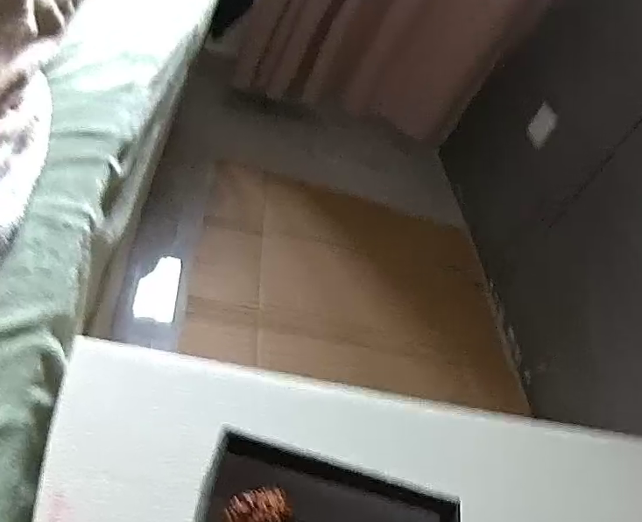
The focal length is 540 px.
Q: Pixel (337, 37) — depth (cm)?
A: 140.0
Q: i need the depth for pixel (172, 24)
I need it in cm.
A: 67.7
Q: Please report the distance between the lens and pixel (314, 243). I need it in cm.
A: 115.5
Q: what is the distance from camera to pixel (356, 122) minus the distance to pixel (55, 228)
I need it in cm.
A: 131.3
